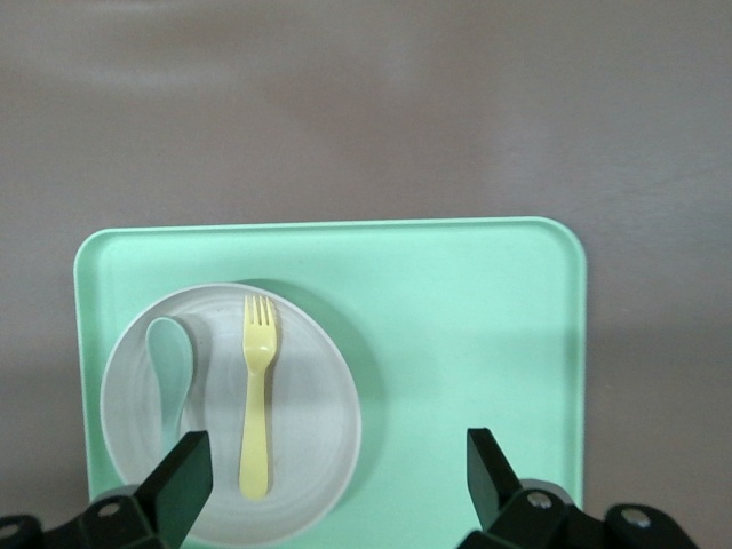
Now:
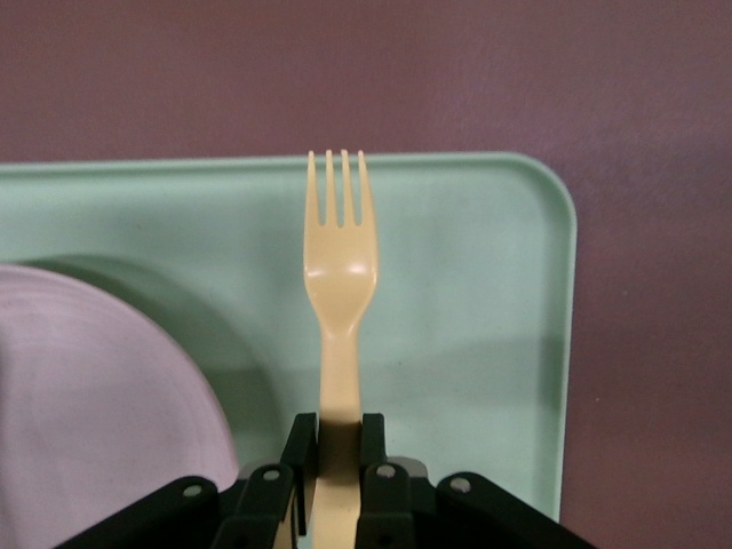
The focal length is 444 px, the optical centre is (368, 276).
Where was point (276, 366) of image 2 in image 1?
[382, 354]
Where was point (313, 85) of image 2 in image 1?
[411, 175]
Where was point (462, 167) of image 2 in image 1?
[507, 225]
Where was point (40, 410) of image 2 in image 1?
[232, 377]
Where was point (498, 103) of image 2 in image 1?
[530, 184]
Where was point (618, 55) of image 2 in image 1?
[611, 153]
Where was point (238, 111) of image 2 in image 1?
[364, 191]
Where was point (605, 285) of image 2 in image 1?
[610, 304]
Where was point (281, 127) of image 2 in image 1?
[391, 201]
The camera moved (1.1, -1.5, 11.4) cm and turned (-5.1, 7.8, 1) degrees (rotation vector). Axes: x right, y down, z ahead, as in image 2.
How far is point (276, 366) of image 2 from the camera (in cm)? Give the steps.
Same point in image 1: (382, 354)
Lens distortion: small
Without the rotation = (382, 354) rotated by (5.1, -7.8, -1) degrees = (323, 314)
Parallax in y = 314 − 366 = -52 px
Pixels from centre = 314 − 276 = 38 px
Depth = (focal length × move down − pixels from centre × move ahead) ÷ parallax = (444 × (-1.5) − 38 × 11.4) ÷ (-52) = (-666 − 433.2) ÷ (-52) = -1099.2 ÷ (-52) = 21.1 cm
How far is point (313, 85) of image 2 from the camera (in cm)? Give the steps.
Same point in image 1: (411, 175)
Lens distortion: small
Without the rotation = (411, 175) rotated by (5.1, -7.8, -1) degrees = (349, 133)
Parallax in y = 133 − 85 = 48 px
Pixels from centre = 133 − 276 = -143 px
Depth = (focal length × move down − pixels from centre × move ahead) ÷ parallax = (444 × (-1.5) − (-143) × 11.4) ÷ 48 = (-666 − (-1630.2)) ÷ 48 = 964.2 ÷ 48 = 20.1 cm
